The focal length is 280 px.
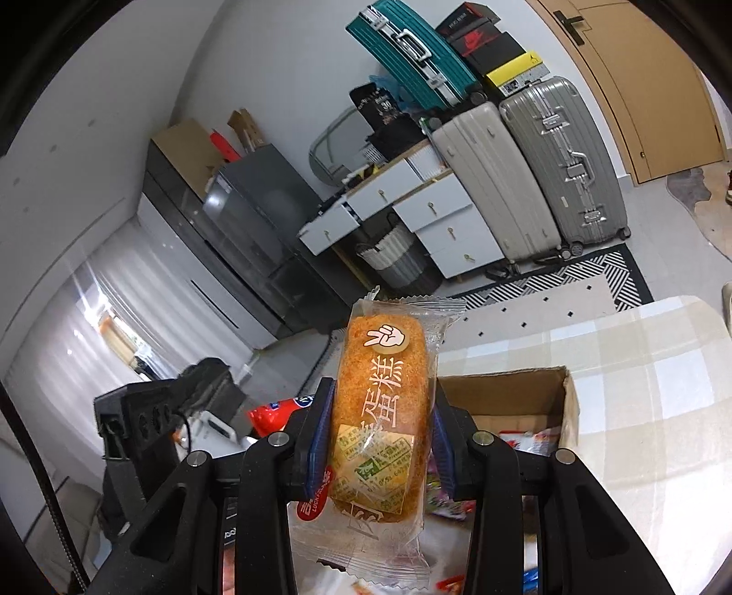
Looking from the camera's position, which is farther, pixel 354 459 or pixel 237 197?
pixel 237 197

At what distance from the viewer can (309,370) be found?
87.99 inches

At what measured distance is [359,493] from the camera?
0.09 meters

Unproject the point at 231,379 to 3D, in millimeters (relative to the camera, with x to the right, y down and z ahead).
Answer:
(-1061, 458, 1798)

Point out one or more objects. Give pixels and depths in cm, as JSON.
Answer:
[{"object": "wrapped orange cake", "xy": [382, 412], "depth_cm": 9.6}]

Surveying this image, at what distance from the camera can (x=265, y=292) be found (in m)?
2.52

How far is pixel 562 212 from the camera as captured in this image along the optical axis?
1.02m

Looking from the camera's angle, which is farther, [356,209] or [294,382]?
[294,382]

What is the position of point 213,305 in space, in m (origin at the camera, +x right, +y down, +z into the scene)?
(-2.087, -0.129, 3.126)

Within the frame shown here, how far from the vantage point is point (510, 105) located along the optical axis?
80.3 cm

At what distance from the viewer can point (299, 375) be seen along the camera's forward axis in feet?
7.51

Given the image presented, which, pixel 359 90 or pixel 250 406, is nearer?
pixel 359 90

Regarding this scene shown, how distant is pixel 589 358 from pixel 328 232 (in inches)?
64.36

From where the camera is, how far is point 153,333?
102.94 inches

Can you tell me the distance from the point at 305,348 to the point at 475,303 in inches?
67.99

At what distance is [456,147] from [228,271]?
2426 millimetres

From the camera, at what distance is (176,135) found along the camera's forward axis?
1.72m

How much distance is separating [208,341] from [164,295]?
0.84m
